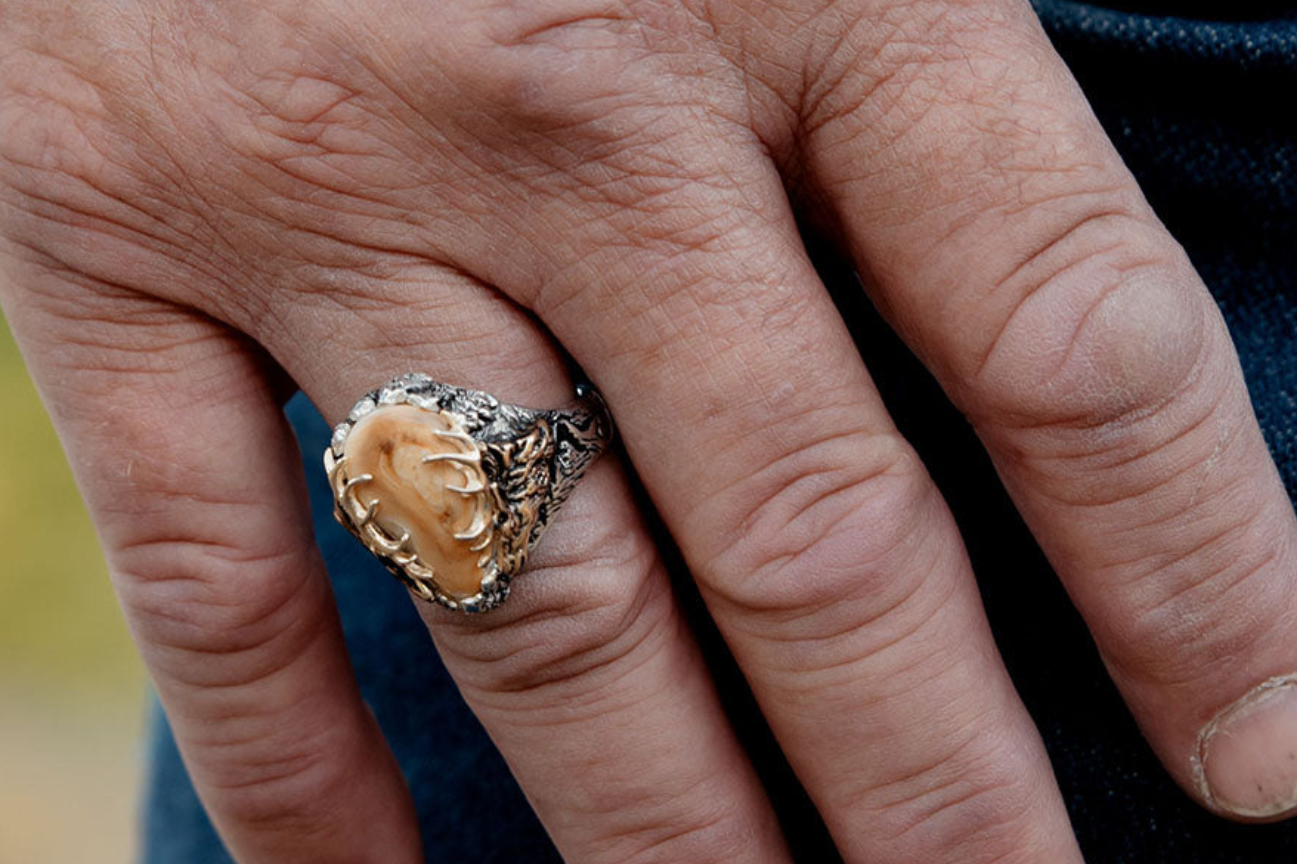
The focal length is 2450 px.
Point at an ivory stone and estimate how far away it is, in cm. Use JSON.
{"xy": [424, 491], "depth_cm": 23.4}
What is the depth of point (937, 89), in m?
0.231
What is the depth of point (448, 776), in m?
0.301
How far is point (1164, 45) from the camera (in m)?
0.255
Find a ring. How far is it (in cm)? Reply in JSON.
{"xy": [457, 483], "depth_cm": 23.3}
